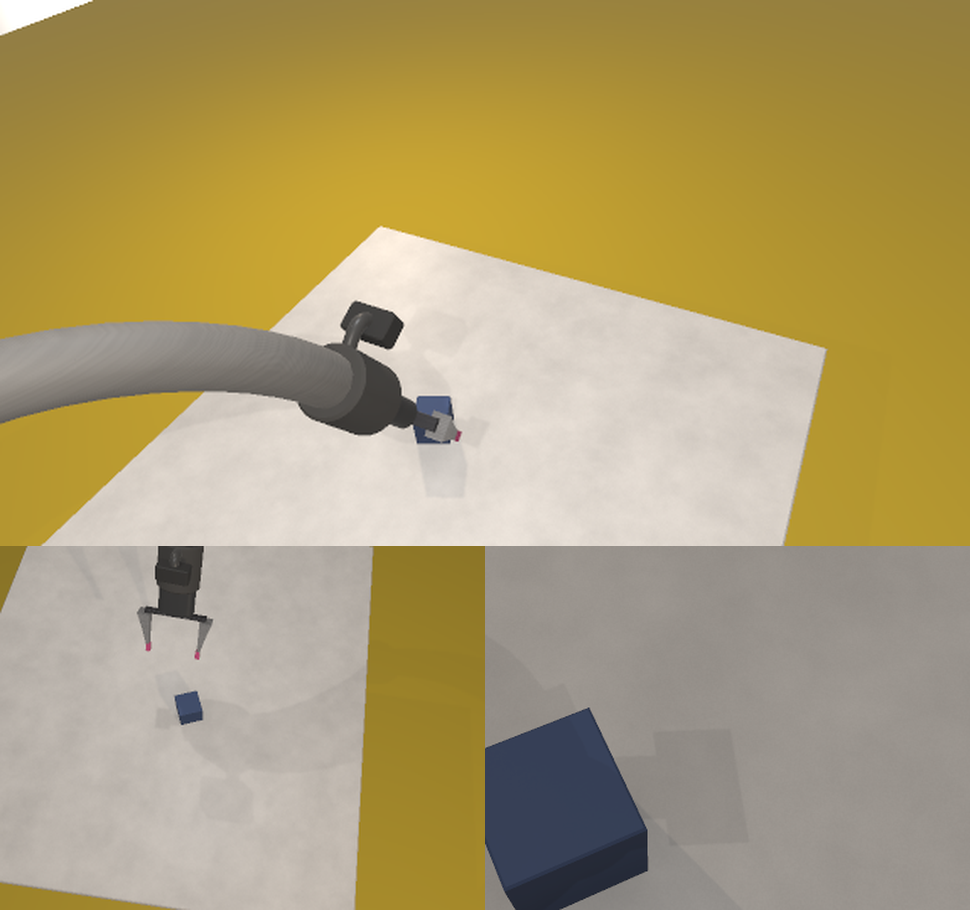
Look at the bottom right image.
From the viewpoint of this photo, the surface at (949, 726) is 30.4 cm away.
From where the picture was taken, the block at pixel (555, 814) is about 23.3 cm away.
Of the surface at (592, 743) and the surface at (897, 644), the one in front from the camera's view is the surface at (592, 743).
